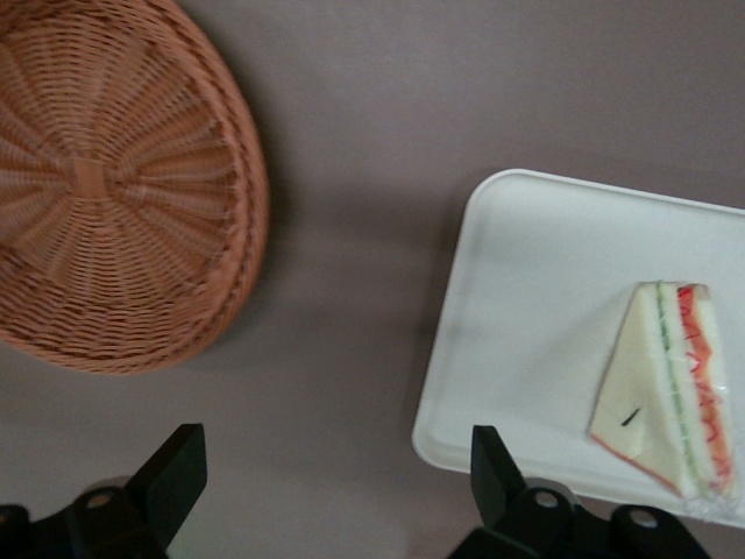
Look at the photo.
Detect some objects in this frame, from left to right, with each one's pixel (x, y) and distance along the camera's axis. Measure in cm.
brown wicker basket: [134, 193], 34.2 cm
white tray: [546, 269], 34.5 cm
sandwich: [661, 408], 31.8 cm

